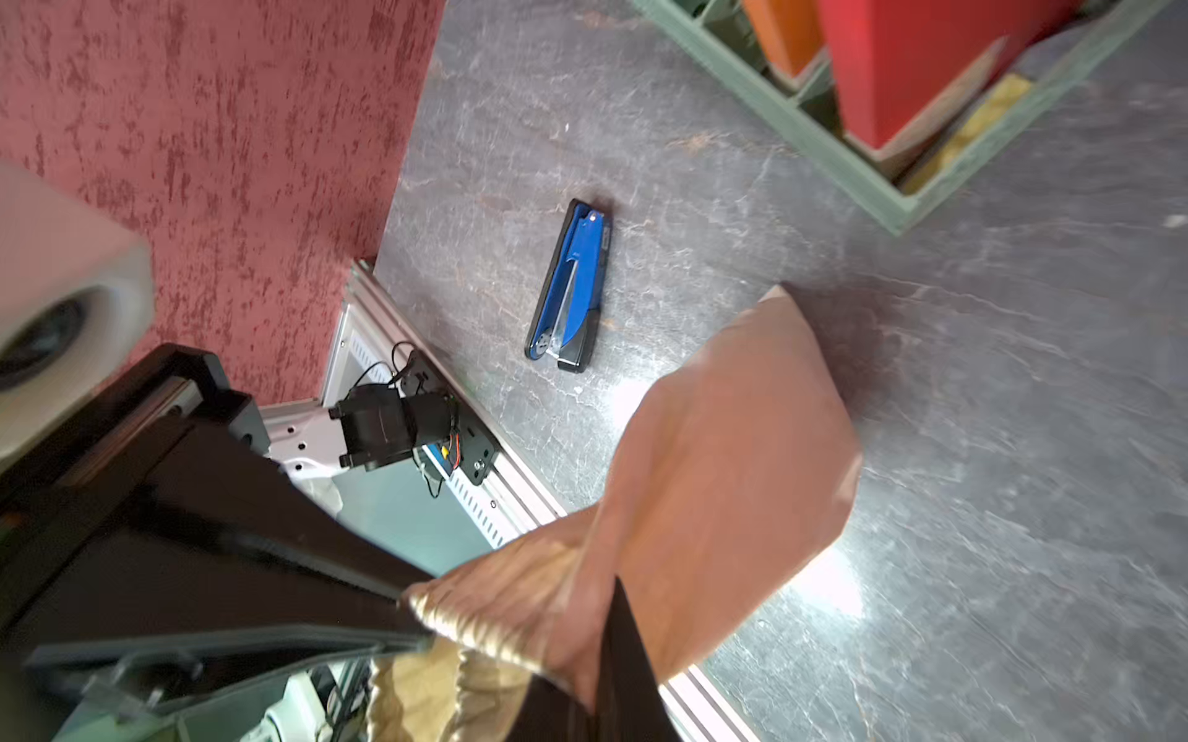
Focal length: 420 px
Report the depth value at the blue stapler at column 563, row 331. 41.8 cm
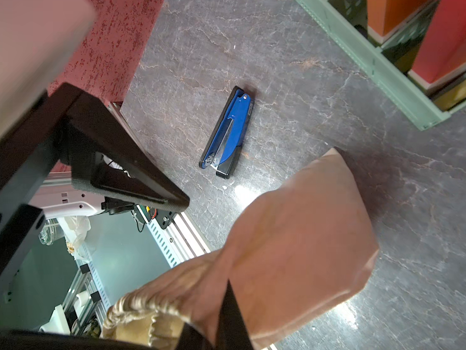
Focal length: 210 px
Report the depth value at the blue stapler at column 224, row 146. 39.5 cm
